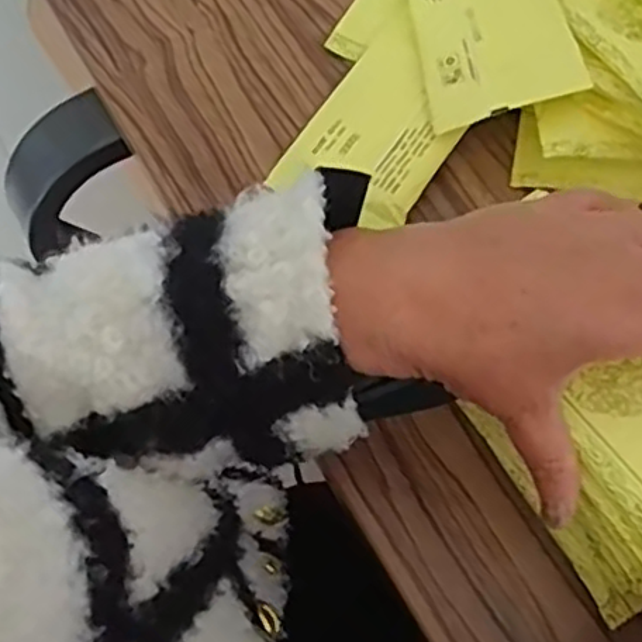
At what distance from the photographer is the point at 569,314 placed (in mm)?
286

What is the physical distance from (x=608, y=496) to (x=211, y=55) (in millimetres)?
355

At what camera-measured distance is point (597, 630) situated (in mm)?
354

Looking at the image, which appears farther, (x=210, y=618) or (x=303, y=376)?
(x=210, y=618)

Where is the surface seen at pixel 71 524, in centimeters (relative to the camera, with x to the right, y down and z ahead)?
(-7.6, 6.2, 24.5)

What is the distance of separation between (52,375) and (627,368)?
23.0 centimetres

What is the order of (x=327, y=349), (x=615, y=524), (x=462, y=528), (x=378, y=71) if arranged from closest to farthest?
1. (x=327, y=349)
2. (x=615, y=524)
3. (x=462, y=528)
4. (x=378, y=71)

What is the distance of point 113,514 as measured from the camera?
0.267 meters

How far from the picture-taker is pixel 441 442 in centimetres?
39.6

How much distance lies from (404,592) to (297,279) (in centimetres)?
17.1

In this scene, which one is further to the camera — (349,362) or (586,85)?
(586,85)

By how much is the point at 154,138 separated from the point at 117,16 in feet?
0.324

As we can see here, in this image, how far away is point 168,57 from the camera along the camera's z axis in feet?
1.664

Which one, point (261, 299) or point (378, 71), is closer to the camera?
point (261, 299)

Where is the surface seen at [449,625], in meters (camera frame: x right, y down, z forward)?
(0.059, 0.140, 0.362)

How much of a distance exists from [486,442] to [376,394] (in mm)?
83

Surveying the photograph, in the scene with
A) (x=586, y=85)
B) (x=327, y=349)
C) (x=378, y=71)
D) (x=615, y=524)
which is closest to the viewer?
(x=327, y=349)

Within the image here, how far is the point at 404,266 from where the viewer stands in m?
0.291

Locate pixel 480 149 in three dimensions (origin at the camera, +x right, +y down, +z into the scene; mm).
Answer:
(93, -99, 467)

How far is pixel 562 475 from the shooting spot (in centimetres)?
31.9

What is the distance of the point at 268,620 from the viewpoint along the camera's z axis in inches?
14.81

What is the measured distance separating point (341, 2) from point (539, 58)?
0.485 feet

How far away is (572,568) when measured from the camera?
36.8 cm
